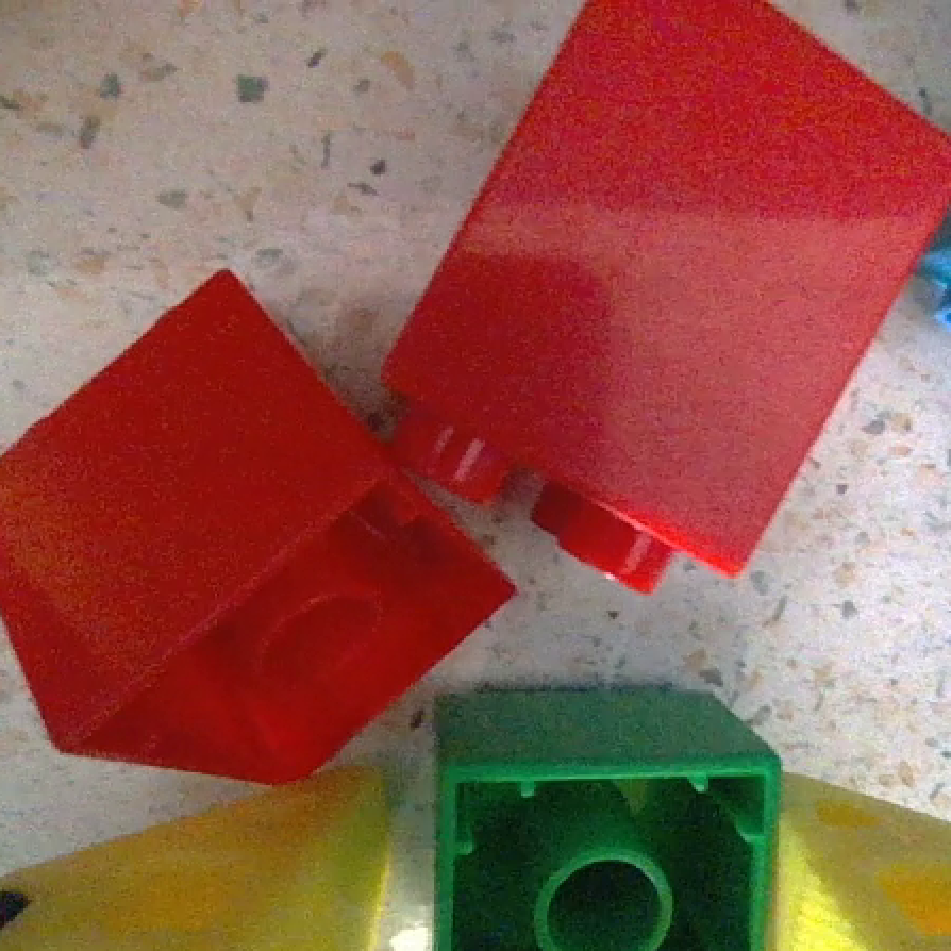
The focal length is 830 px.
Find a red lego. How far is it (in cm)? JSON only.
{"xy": [222, 579], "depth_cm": 6.2}
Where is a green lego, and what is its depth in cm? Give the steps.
Position in the image: (609, 813)
Edge pixels: (439, 854), (771, 854)
Size in the image = 771 - 439 = 332 px
Physical size ≈ 3.2 cm
Depth = focal length × physical size / size in the image = 830 × 3.2 / 332 = 8.0 cm
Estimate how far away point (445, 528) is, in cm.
6.8
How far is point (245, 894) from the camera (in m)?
0.06
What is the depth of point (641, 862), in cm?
7.8
